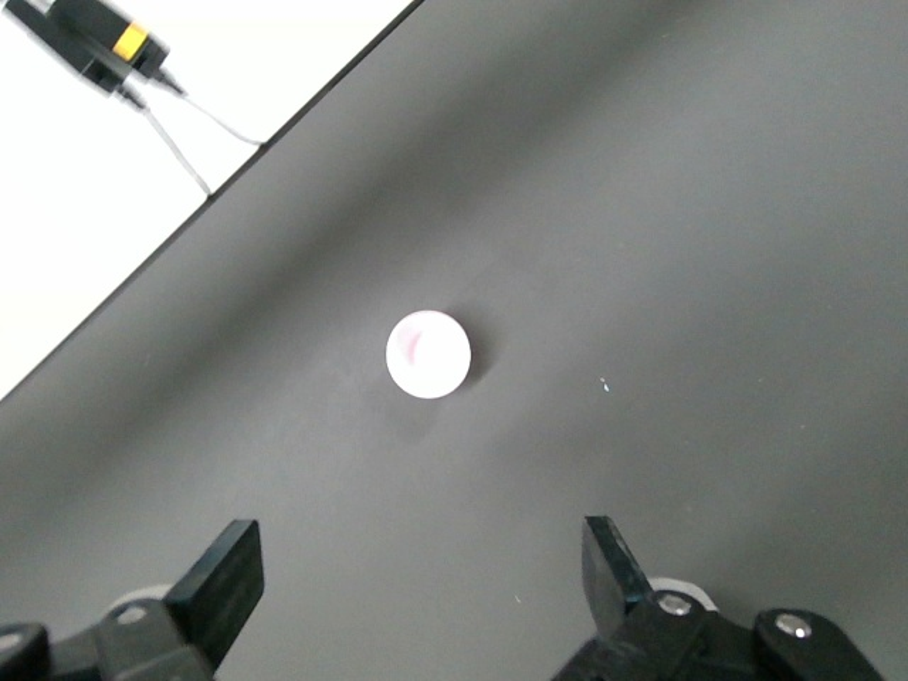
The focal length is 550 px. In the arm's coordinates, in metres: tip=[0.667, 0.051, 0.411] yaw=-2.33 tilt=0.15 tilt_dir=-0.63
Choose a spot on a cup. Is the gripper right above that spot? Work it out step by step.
Cup: pixel (427, 353)
Spot straight below the gripper: (458, 430)
Error right in the picture ~ -0.026 m
Error up in the picture ~ 0.078 m
Picture right, in the arm's axes = (cos(yaw), sin(yaw)) = (cos(-2.33), sin(-2.33)) = (-0.688, -0.725)
Picture up, in the arm's axes = (-sin(yaw), cos(yaw)) = (0.725, -0.688)
Move = error right * picture right + error up * picture up = -0.026 * (-0.688, -0.725) + 0.078 * (0.725, -0.688) = (0.074, -0.035) m
Target = tip + move = (0.667, 0.051) + (0.074, -0.035) = (0.741, 0.016) m
Length of the move = sqrt(0.074**2 + (-0.035)**2) = 0.082 m
Lined up (within 0.02 m)? 0.082 >= 0.02, so no
